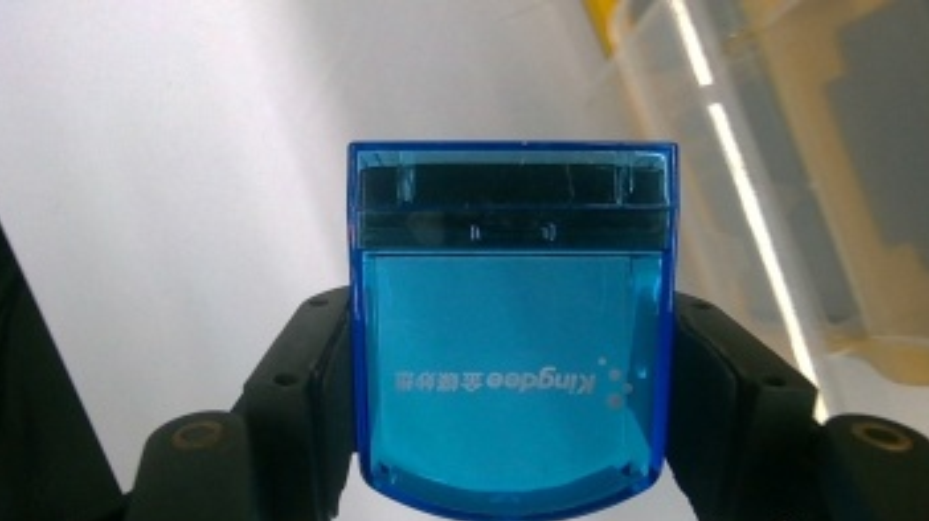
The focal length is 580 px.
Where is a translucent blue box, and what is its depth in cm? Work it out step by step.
Pixel: (514, 234)
Endpoints: (353, 333), (670, 333)
Apparent size = 670 - 353 = 317 px
True size ~ 4.8 cm
Distance = focal length * true size / apparent size = 580 * 4.8 / 317 = 8.8 cm
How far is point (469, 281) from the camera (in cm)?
8.6
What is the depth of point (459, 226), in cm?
8.4
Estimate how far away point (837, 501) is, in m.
0.06
